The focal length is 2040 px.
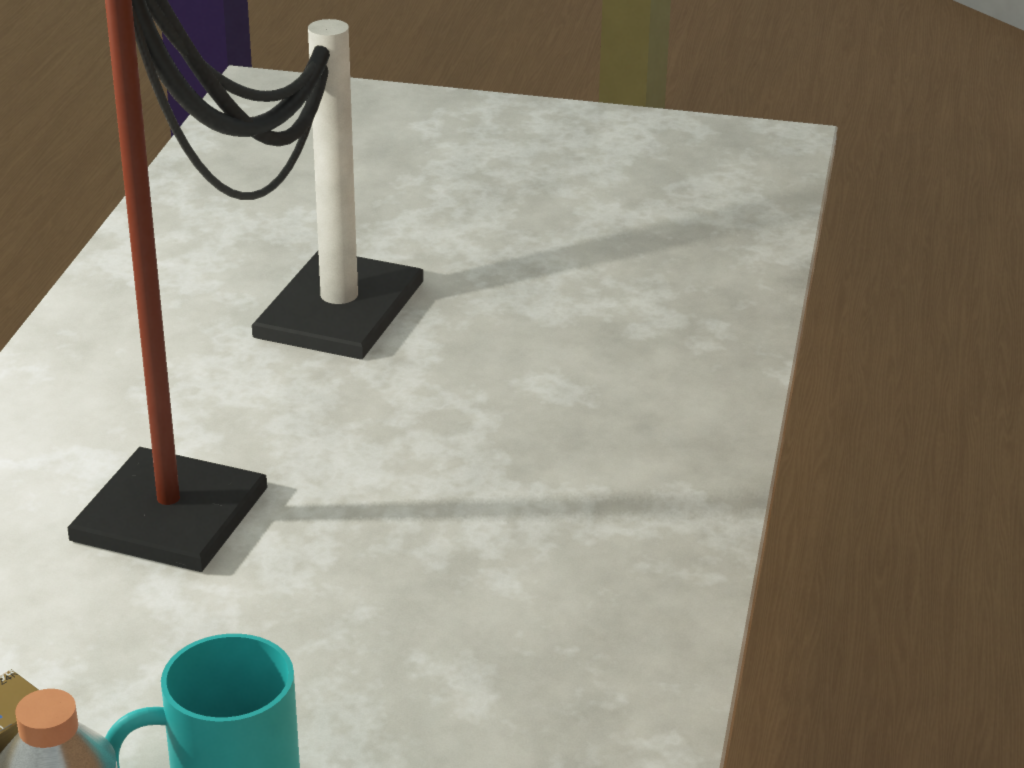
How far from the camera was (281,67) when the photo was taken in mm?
4056

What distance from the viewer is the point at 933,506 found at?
2.85 metres

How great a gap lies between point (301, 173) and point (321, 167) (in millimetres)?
285

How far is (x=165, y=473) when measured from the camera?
1361 mm

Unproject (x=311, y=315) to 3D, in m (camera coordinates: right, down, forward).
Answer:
(-0.156, -0.053, 1.583)

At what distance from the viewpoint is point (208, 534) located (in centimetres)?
134.8

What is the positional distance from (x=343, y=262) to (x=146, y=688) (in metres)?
0.45

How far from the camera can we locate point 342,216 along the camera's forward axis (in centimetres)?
155.8

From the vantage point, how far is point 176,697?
111.9cm

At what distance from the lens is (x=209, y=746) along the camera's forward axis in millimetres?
1078

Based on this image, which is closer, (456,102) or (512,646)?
(512,646)

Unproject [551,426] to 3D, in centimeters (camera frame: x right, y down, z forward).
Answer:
(2.9, 3.1, 148.5)

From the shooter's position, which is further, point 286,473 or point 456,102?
point 456,102

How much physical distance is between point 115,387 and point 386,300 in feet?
0.73

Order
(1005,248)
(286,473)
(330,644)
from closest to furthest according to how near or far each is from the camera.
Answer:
(330,644) → (286,473) → (1005,248)

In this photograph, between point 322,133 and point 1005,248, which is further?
point 1005,248

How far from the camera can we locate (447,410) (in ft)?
4.92

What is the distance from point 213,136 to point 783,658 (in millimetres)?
1092

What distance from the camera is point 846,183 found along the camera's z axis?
366.2 centimetres

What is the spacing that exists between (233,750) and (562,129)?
0.94m

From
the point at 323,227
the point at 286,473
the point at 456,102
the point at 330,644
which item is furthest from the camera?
the point at 456,102

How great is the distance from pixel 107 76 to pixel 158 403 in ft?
9.22

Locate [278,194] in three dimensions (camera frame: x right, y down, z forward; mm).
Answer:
(-204, -166, 1783)
